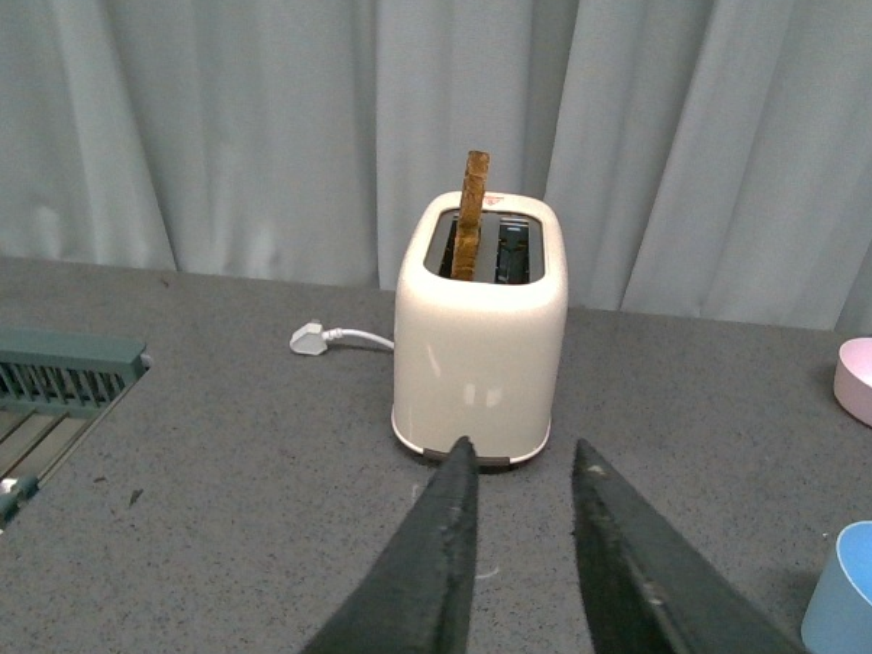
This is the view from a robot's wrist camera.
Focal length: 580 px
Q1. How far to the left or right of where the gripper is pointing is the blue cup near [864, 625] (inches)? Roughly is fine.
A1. 8 inches right

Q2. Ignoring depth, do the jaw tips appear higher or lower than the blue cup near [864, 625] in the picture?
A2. Higher

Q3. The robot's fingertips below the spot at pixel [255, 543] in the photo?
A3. No

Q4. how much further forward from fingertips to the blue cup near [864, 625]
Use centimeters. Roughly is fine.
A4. About 12 centimeters

